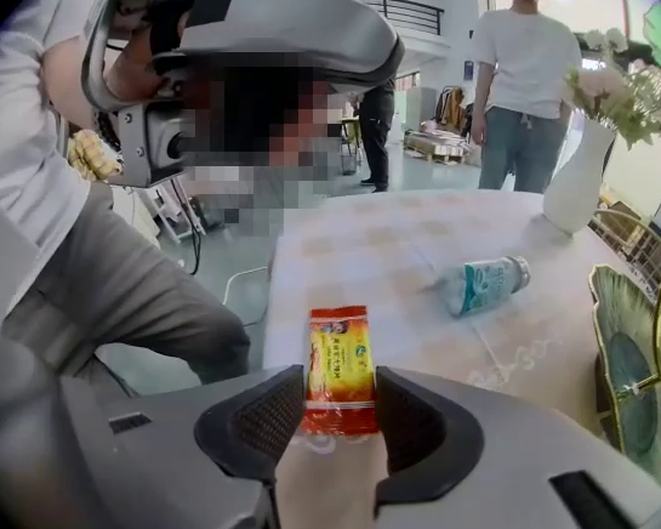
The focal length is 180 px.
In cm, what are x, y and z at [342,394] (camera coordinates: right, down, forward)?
(0.6, 7.6, 9.2)

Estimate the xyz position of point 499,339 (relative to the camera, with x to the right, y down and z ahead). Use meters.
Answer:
(0.131, 0.057, 0.103)

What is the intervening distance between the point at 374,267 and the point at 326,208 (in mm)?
130

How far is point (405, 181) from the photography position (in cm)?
213.6

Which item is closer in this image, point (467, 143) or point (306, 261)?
point (306, 261)

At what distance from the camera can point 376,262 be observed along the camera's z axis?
0.172 metres

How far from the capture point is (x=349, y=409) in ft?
0.283

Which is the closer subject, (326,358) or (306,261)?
(326,358)

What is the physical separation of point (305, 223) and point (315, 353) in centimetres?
16.4

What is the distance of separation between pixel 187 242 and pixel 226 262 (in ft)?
2.430

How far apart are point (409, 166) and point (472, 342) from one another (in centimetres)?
317.6

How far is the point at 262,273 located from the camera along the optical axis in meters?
1.131

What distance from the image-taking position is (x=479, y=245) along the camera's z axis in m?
0.177

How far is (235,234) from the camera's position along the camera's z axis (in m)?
1.525

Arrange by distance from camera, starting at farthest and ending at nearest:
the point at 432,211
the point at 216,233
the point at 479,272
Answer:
the point at 216,233 → the point at 432,211 → the point at 479,272

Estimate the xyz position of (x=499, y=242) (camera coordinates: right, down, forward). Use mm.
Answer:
(211, -32, 179)

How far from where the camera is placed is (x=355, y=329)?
12.0 cm

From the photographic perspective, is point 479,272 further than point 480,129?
No

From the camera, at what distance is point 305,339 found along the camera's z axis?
12.5cm

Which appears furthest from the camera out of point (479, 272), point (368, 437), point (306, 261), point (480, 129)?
point (480, 129)

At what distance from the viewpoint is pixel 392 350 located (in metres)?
0.114

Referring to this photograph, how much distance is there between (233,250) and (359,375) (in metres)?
1.495
